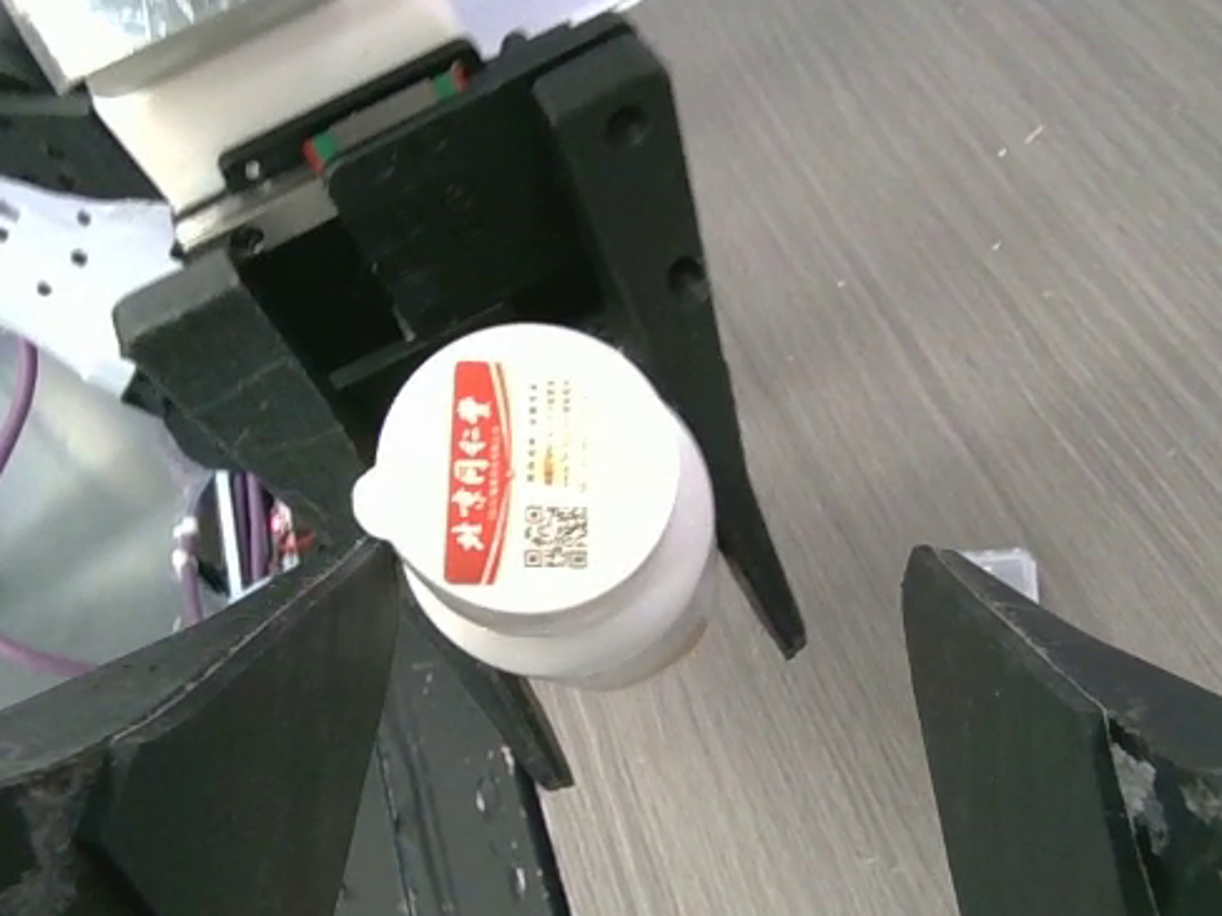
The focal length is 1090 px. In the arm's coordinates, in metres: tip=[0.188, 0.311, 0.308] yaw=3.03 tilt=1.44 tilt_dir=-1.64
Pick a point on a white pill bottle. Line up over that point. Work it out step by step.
White pill bottle: at (535, 498)
Going straight down, the gripper lands at: (641, 563)
Gap right in the picture ≈ -0.008 m
Gap up in the picture ≈ 0.003 m
Picture right, in the arm's axes = (cos(yaw), sin(yaw)) = (cos(3.03), sin(3.03)) = (-0.994, 0.111)
Picture up, in the arm's axes = (-sin(yaw), cos(yaw)) = (-0.111, -0.994)
Move = gap right × picture right + gap up × picture up = -0.008 × (-0.994, 0.111) + 0.003 × (-0.111, -0.994) = (0.008, -0.004) m
New position = tip + move = (0.188, 0.311) + (0.008, -0.004) = (0.196, 0.307) m
Length of the move = √(0.008² + (-0.004)²) = 0.009 m
Lined up before moving (within 0.02 m)? 0.009 < 0.02, so yes
